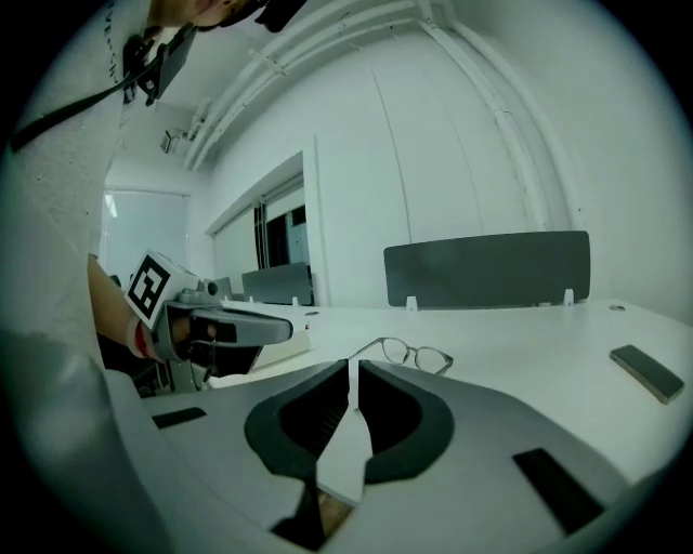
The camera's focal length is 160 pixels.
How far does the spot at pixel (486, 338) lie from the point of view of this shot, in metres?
0.315

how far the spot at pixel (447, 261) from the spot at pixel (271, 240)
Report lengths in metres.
1.505

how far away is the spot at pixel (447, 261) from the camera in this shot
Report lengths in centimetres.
53.3

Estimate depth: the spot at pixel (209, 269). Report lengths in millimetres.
2060

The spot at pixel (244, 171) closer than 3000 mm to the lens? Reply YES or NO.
YES.

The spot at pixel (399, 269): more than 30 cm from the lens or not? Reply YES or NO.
YES.

